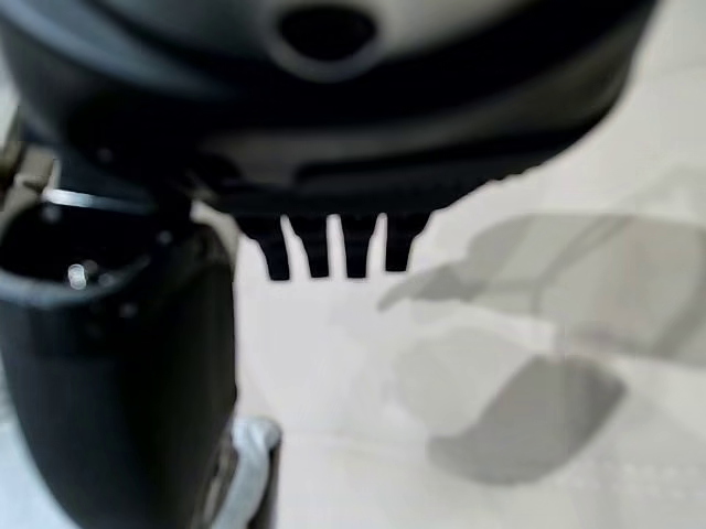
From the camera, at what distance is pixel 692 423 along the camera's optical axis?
13.7 cm

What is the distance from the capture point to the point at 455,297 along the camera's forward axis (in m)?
0.24

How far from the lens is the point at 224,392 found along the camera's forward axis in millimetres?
96

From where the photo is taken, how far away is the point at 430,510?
0.22 m

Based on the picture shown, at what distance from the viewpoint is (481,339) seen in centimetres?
21.5

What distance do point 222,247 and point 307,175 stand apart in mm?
38

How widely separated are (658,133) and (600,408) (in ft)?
0.47

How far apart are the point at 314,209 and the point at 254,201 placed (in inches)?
0.55

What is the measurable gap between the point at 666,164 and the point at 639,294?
0.07 metres

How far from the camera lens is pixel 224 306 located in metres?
0.09

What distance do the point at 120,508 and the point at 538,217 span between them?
228mm

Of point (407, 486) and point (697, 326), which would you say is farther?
point (407, 486)

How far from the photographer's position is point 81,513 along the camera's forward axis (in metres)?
0.08

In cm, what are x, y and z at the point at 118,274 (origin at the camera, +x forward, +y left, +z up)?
(6.5, 4.6, 0.0)

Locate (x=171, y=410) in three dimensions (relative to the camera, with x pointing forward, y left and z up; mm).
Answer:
(79, 43, -32)

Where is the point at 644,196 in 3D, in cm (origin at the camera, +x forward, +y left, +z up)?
(16.5, -14.7, 4.0)

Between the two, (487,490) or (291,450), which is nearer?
(487,490)

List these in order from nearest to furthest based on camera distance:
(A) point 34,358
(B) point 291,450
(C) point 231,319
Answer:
1. (A) point 34,358
2. (C) point 231,319
3. (B) point 291,450

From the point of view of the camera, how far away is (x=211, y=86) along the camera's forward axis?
4.4 centimetres

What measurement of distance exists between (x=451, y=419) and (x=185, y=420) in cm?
18.7

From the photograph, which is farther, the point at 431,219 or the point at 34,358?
the point at 431,219

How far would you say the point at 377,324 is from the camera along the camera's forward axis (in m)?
0.29

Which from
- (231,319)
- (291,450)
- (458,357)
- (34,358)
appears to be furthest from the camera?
(291,450)
